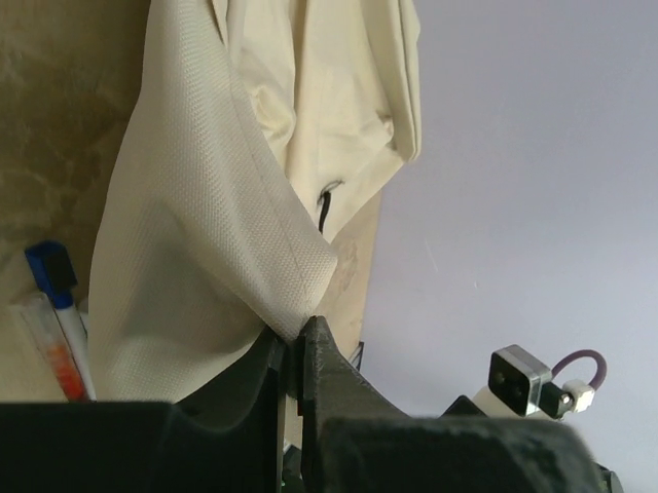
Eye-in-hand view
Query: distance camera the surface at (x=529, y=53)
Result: 556 millimetres
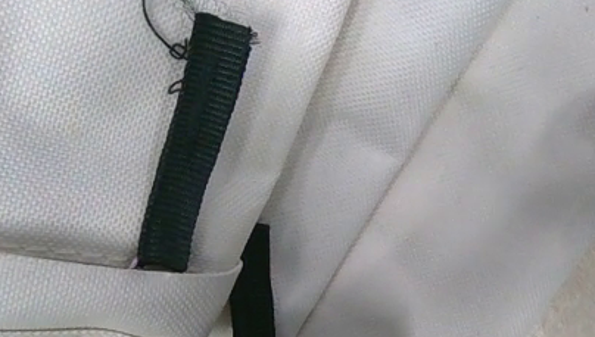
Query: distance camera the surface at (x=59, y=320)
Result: 129 millimetres
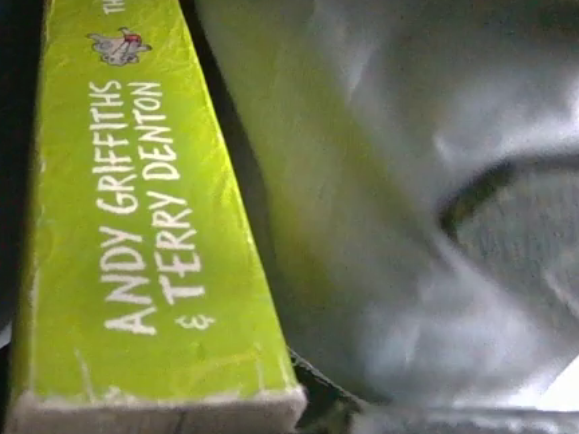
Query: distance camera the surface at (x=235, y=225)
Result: 69 millimetres
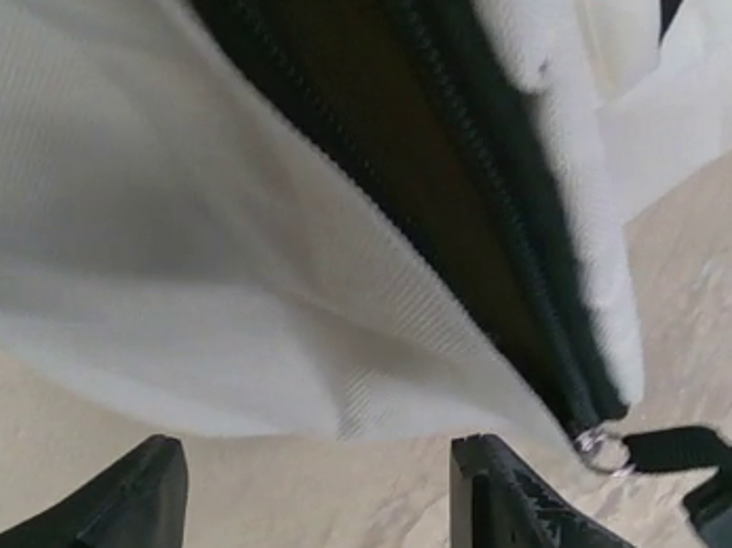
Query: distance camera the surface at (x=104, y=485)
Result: 115 millimetres
